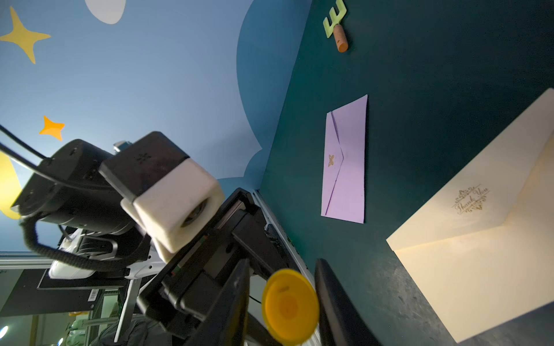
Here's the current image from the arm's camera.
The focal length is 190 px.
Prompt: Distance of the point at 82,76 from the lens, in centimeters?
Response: It's 50.5 centimeters away.

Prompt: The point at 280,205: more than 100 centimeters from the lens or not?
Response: No

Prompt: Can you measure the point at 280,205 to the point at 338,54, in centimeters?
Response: Somewhere around 40.5 centimeters.

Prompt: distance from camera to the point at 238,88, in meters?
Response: Its depth is about 0.648 meters.

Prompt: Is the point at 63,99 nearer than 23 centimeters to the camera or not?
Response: No

